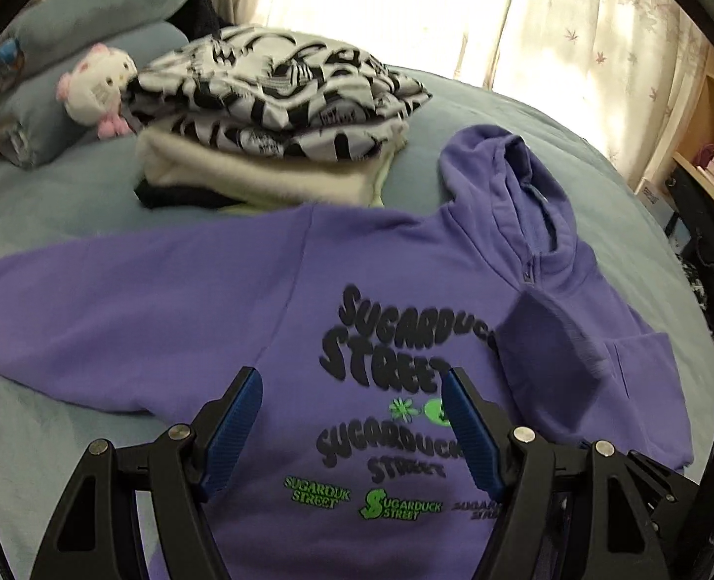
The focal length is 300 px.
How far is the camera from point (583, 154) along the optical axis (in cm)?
65.2

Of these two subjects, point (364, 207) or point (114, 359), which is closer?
point (114, 359)

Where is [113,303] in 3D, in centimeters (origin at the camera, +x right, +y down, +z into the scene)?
(-18.2, 0.9, 17.3)

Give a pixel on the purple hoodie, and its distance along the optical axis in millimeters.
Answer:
(375, 276), 235 millimeters

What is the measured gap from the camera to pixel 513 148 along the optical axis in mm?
386

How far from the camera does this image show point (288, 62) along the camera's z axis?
255mm

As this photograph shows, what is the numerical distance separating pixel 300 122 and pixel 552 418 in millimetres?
288

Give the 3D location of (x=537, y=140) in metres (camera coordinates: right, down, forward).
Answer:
(0.453, -0.373, 0.595)

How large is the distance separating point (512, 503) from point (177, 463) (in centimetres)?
7.6

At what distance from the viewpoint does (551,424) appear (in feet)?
0.489

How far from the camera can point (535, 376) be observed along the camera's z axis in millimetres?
166

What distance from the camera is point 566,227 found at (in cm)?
31.0

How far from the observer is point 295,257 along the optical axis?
0.227 m

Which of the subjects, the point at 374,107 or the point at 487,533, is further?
the point at 374,107

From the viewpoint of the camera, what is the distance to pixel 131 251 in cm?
21.1

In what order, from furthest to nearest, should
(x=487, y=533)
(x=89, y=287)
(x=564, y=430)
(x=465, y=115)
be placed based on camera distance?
(x=465, y=115)
(x=89, y=287)
(x=564, y=430)
(x=487, y=533)

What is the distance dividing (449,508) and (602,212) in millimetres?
597

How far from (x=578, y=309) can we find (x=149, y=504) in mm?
396

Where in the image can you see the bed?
(54,207)
